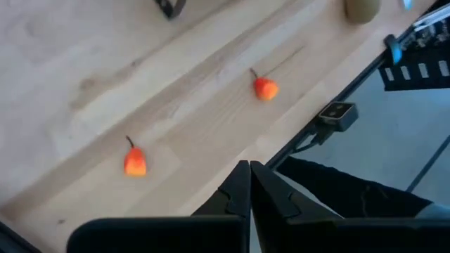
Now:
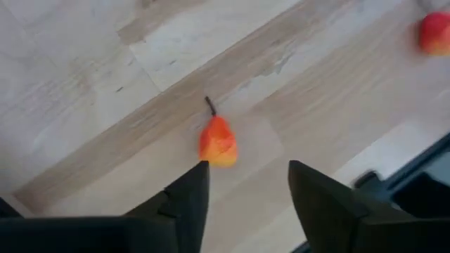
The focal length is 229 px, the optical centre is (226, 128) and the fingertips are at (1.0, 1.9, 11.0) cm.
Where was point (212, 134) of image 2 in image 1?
[130, 157]
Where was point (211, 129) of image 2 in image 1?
[129, 155]
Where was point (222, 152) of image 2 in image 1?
[136, 168]
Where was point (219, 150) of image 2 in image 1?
[134, 166]
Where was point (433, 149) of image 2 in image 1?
[279, 154]
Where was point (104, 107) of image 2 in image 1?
[60, 148]
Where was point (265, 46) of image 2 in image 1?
[161, 103]
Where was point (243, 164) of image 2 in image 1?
[155, 174]
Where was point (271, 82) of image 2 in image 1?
[168, 124]
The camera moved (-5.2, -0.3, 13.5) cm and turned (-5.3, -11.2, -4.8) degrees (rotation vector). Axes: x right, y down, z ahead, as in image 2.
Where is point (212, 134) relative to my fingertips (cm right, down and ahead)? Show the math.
Match in image 1: (130, 157)
Lens distortion: small
Corrected for the turn = (130, 157) rotated by (5.3, 11.2, 4.8) degrees = (179, 129)
Disparity in x = 179 - 212 = -33 px
Pixels from centre = 179 - 226 = -47 px
Depth = (focal length * move right - pixels from centre * move ahead) / disparity = (229 * (-5.2) - (-47) * 13.5) / (-33) = (-1190.8 - (-634.5)) / (-33) = -556.3 / (-33) = 16.9 cm
Right of the camera = (x - centre x) * depth / focal length = (212 - 226) * 16.9 / 229 = -1.0 cm
Down from the camera = (y - centre y) * depth / focal length = (134 - 128) * 16.9 / 229 = 0.4 cm
Offset = (right, down, depth) - fingertips = (-1.0, 0.4, 16.9) - (1.0, 1.9, 11.0) = (-2.0, -1.5, 5.9) cm
Between the fingers? no
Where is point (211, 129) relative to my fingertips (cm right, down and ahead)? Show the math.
Match in image 1: (129, 155)
Lens distortion: small
Corrected for the turn = (129, 155) rotated by (5.3, 11.2, 4.8) degrees = (178, 127)
Disparity in x = 178 - 211 = -33 px
Pixels from centre = 178 - 226 = -48 px
Depth = (focal length * move right - pixels from centre * move ahead) / disparity = (229 * (-5.2) - (-48) * 13.5) / (-33) = (-1190.8 - (-648)) / (-33) = -542.8 / (-33) = 16.4 cm
Right of the camera = (x - centre x) * depth / focal length = (211 - 226) * 16.4 / 229 = -1.1 cm
Down from the camera = (y - centre y) * depth / focal length = (129 - 128) * 16.4 / 229 = 0.1 cm
Offset = (right, down, depth) - fingertips = (-1.1, 0.1, 16.4) - (1.0, 1.9, 11.0) = (-2.1, -1.8, 5.4) cm
Between the fingers? no
